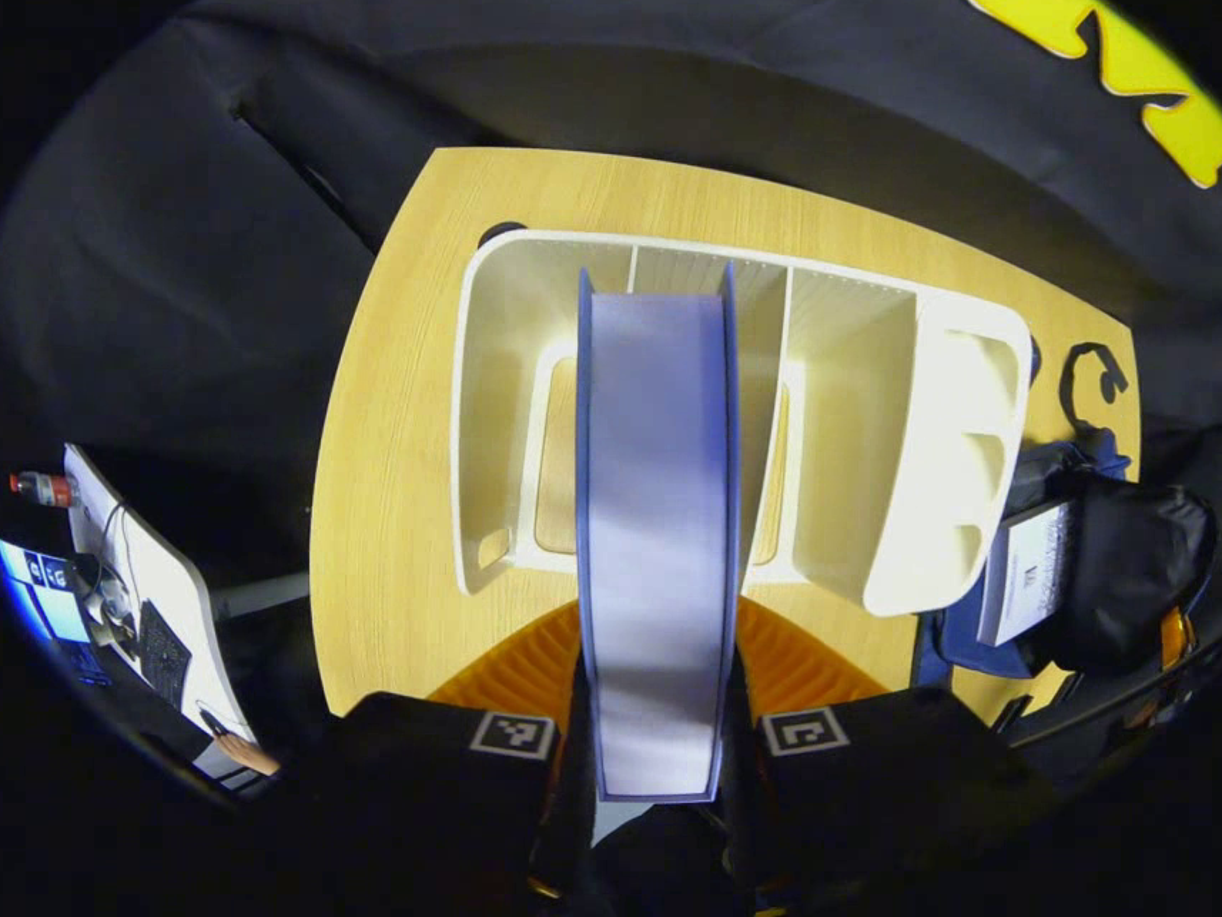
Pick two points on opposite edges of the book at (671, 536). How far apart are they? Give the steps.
True span ≈ 4.0 cm
Edge pixels: (576, 538), (738, 536)
Span in pixels = √((738 - 576)² + (538 - 536)²) = 162 px
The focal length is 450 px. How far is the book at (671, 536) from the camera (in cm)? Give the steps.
Depth = focal length × true span / span in pixels = 450 × 4.0 / 162 = 11.1 cm
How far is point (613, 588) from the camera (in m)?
0.105
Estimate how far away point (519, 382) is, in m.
0.327
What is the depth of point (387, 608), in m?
0.327
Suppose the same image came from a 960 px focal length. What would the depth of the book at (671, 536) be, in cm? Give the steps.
Depth = focal length × true span / span in pixels = 960 × 4.0 / 162 = 23.7 cm
